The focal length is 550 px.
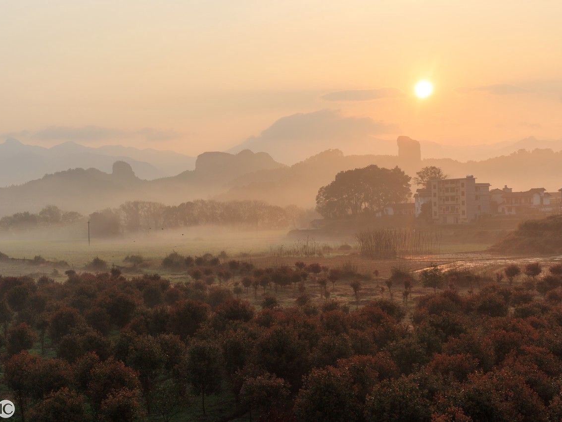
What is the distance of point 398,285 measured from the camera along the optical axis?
204 feet

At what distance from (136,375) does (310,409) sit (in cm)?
998

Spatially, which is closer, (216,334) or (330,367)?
(330,367)

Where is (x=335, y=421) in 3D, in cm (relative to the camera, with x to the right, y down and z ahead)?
(227, 882, 2300)

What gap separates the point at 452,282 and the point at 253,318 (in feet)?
91.7

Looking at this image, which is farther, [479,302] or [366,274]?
[366,274]

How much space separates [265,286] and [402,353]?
34288mm

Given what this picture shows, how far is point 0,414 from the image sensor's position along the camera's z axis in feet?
89.9

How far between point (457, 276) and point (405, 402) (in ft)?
139

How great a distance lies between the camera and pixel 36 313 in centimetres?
4679

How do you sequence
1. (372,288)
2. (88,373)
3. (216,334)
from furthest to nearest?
(372,288), (216,334), (88,373)

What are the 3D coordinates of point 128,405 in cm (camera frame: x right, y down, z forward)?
(-644, 822, 2319)

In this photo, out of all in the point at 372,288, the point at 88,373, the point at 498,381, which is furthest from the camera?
the point at 372,288

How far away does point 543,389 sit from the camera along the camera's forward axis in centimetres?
2348

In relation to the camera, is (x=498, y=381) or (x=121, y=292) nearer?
(x=498, y=381)

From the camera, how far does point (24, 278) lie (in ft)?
214

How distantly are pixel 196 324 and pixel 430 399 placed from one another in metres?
20.6

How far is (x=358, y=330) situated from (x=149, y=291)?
24.7 m

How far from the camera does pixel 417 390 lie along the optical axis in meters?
21.7

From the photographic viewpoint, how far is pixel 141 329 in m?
37.8

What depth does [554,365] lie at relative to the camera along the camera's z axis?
85.2 feet

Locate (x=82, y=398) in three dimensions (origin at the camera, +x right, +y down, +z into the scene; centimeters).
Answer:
(-876, 829, 2427)

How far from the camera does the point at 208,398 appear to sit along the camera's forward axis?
100 ft
